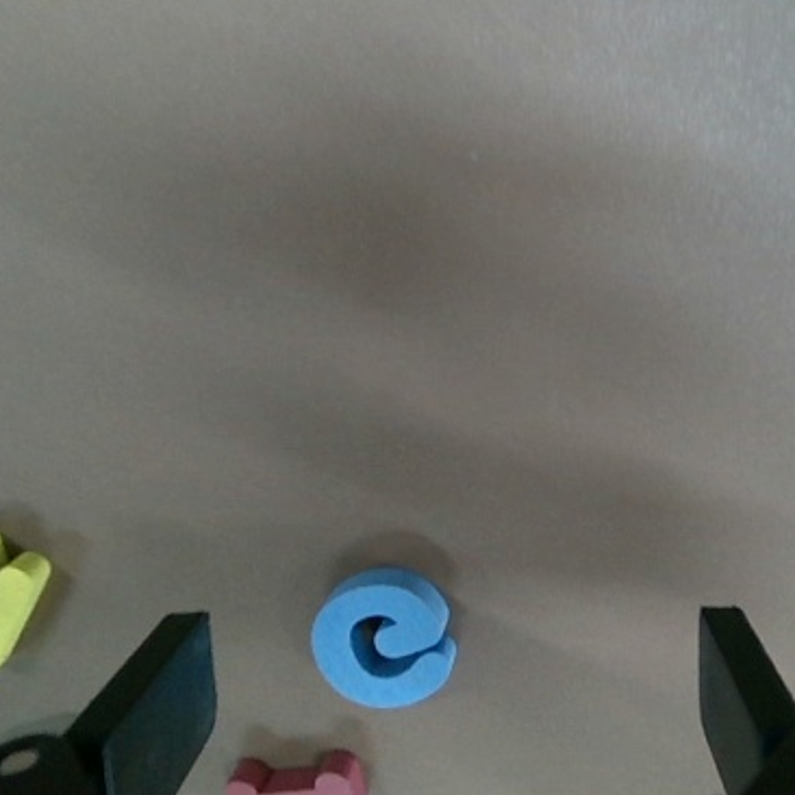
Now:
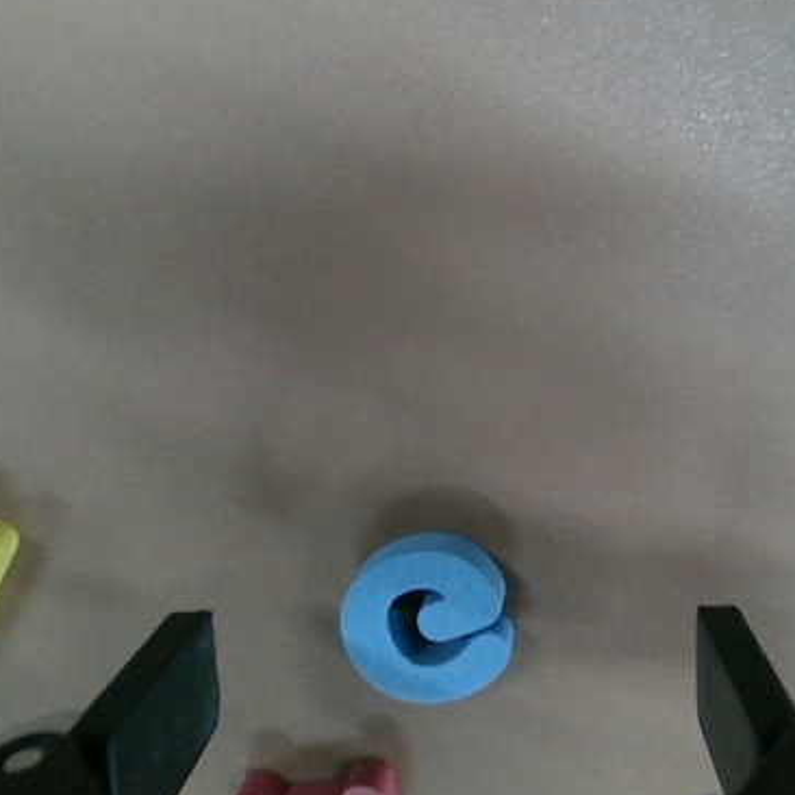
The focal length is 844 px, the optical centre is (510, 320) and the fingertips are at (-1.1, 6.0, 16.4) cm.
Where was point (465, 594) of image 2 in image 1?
[413, 620]
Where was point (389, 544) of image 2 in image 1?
[351, 577]
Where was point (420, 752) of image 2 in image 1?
[380, 745]
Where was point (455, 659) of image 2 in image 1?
[406, 672]
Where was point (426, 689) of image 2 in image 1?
[383, 696]
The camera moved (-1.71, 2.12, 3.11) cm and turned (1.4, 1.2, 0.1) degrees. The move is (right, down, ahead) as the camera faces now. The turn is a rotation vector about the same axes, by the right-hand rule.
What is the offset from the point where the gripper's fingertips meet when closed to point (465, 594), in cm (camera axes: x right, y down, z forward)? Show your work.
Same point in image 1: (413, 620)
Lens distortion: small
Without the rotation = (413, 620) rotated by (-1.4, -1.2, -0.1) degrees = (395, 644)
Shift in x = 395 - 465 = -70 px
Pixels from centre = 395 - 510 = -115 px
Depth = (focal length * move right - pixels from centre * move ahead) / shift = (844 * (-1.71) - (-115) * 3.11) / (-70) = (-1443.24 - (-357.65)) / (-70) = -1085.59 / (-70) = 15.5 cm
Right of the camera = (x - centre x) * depth / focal length = (465 - 510) * 15.5 / 844 = -0.8 cm
Down from the camera = (y - centre y) * depth / focal length = (594 - 320) * 15.5 / 844 = 5.0 cm
Offset = (right, down, depth) - fingertips = (-0.8, 5.0, 15.5) - (-1.1, 6.0, 16.4) = (0.3, -1.0, -0.9) cm
If I closed now, would that point be between the fingertips? maybe
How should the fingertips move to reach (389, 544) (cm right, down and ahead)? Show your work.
Same point in image 1: (351, 577)
Lens distortion: small
Without the rotation = (351, 577) rotated by (-1.4, -1.2, -0.1) degrees = (332, 601)
Shift in x = 332 - 389 = -57 px
Pixels from centre = 332 - 510 = -178 px
Depth = (focal length * move right - pixels from centre * move ahead) / shift = (844 * (-1.71) - (-178) * 3.11) / (-57) = (-1443.24 - (-553.58)) / (-57) = -889.66 / (-57) = 15.6 cm
Right of the camera = (x - centre x) * depth / focal length = (389 - 510) * 15.6 / 844 = -2.2 cm
Down from the camera = (y - centre y) * depth / focal length = (544 - 320) * 15.6 / 844 = 4.1 cm
Offset = (right, down, depth) - fingertips = (-2.2, 4.1, 15.6) - (-1.1, 6.0, 16.4) = (-1.1, -1.9, -0.8) cm
If I closed now, would that point be between the fingertips? no
